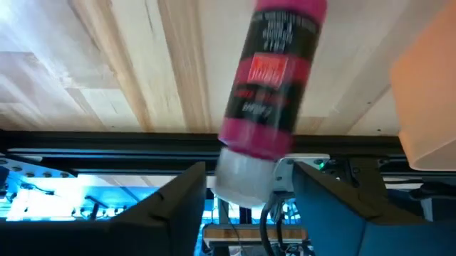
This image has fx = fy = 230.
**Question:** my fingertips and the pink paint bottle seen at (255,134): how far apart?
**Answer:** The gap from the gripper tips to the pink paint bottle seen at (255,134) is around 2.0 cm.

